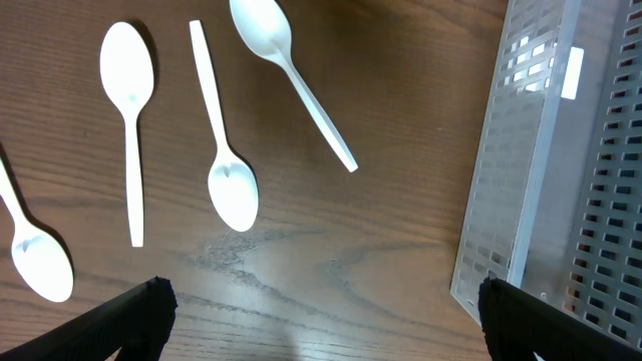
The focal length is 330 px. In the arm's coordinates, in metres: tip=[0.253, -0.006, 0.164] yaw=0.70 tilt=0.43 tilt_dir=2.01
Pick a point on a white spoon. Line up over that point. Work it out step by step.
White spoon: at (231, 178)
Where the gripper would land: (297, 213)
Offset right in the image ≈ -0.052 m
Offset up in the image ≈ 0.028 m
Image right, in the arm's axes = (cos(yaw), sin(yaw)) = (cos(0.70), sin(0.70)) = (0.765, 0.644)
Image up, in the arm's axes = (-sin(yaw), cos(yaw)) = (-0.644, 0.765)
Move = offset right × image right + offset up × image up = -0.052 × (0.765, 0.644) + 0.028 × (-0.644, 0.765) = (-0.058, -0.012) m
New position = tip + move = (0.253, -0.006) + (-0.058, -0.012) = (0.195, -0.018) m
Distance to move = √((-0.058)² + (-0.012)²) = 0.059 m
Lined up before the move (within 0.02 m)? 0.059 ≥ 0.02, so no
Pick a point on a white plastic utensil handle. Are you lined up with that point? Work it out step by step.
White plastic utensil handle: at (132, 154)
Where the gripper would land: (297, 213)
Offset right in the image ≈ -0.128 m
Offset up in the image ≈ 0.047 m
Image right, in the arm's axes = (cos(yaw), sin(yaw)) = (cos(0.70), sin(0.70)) = (0.765, 0.644)
Image up, in the arm's axes = (-sin(yaw), cos(yaw)) = (-0.644, 0.765)
Move = offset right × image right + offset up × image up = -0.128 × (0.765, 0.644) + 0.047 × (-0.644, 0.765) = (-0.128, -0.046) m
New position = tip + move = (0.253, -0.006) + (-0.128, -0.046) = (0.125, -0.052) m
Distance to move = √((-0.128)² + (-0.046)²) = 0.136 m
Lined up (within 0.02 m)? 0.136 ≥ 0.02, so no
